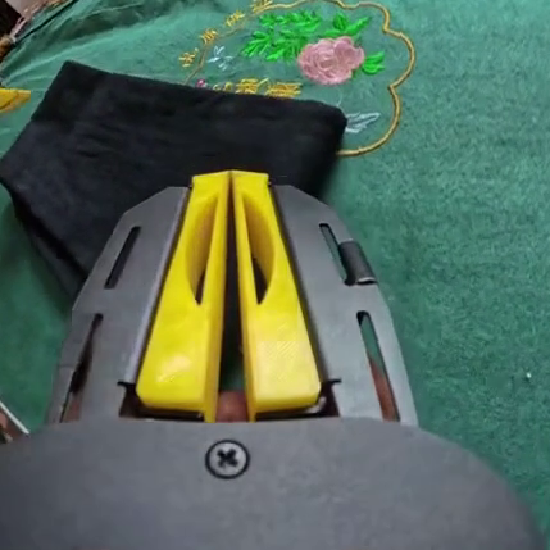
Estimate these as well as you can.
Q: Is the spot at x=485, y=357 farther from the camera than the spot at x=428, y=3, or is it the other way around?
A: the spot at x=428, y=3
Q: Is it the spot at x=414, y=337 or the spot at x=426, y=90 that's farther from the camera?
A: the spot at x=426, y=90
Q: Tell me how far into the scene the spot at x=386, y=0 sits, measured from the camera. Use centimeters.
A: 34.3 cm
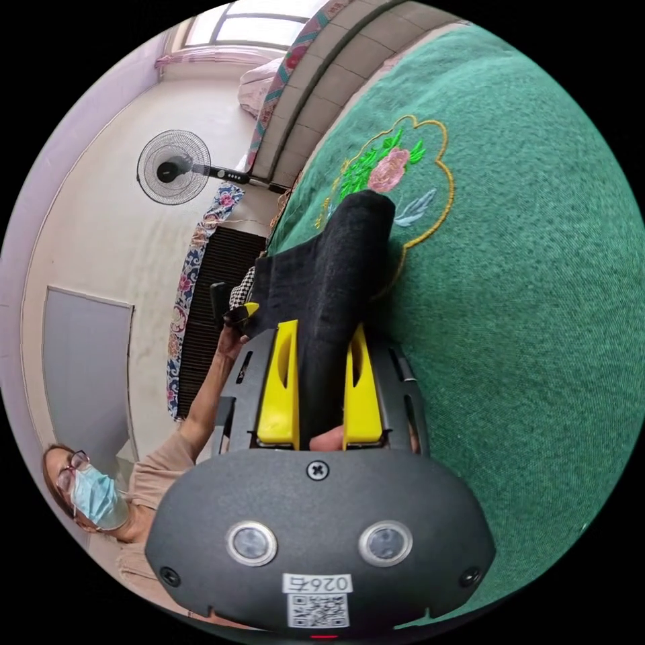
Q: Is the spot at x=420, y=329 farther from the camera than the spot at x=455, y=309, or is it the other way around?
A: the spot at x=420, y=329
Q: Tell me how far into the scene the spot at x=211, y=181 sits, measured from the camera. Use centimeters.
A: 130.6 cm
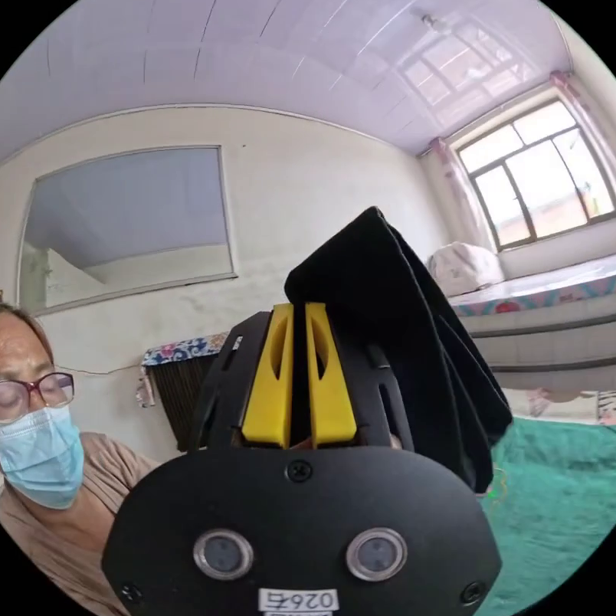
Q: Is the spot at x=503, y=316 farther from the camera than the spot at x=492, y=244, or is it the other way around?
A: the spot at x=492, y=244
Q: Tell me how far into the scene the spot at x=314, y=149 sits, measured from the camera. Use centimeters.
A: 255.7 cm
